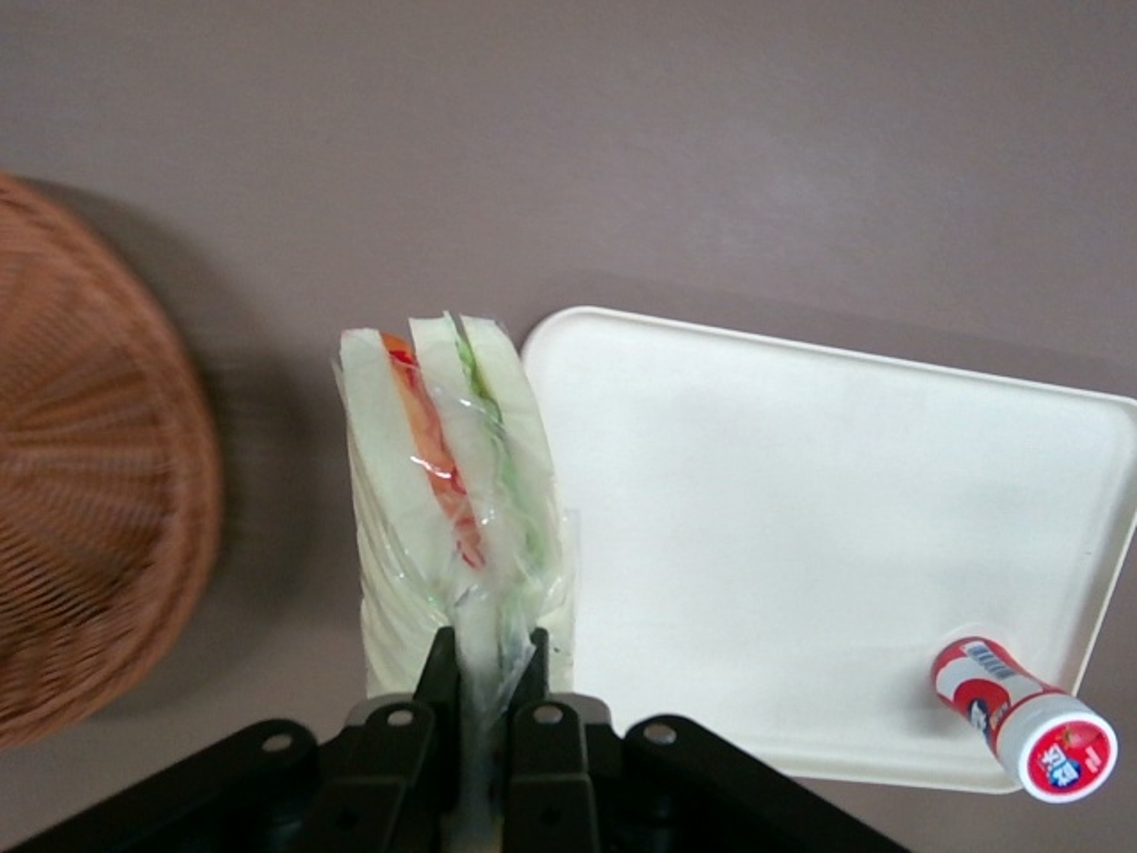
How far back from the lens is the bottle? Tell me briefly.
Approximately 14.9in.
How far back from the lens is the tray? Tell me briefly.
Approximately 15.9in.
How far back from the lens is the basket? Tell me briefly.
Approximately 14.0in.
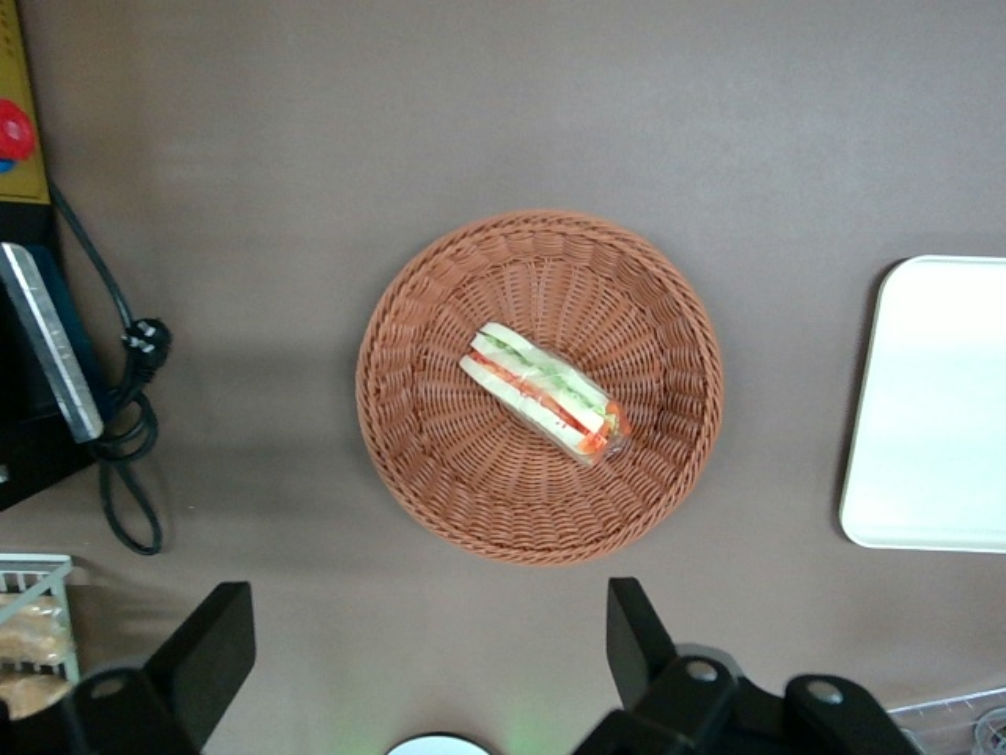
How far back from the lens is the round reddish-brown basket? Tell me briefly.
Approximately 21.5in.
How far back from the lens is the cream tray? Tell me briefly.
Approximately 20.9in.
How far back from the lens is the sandwich? Tell me briefly.
Approximately 17.2in.
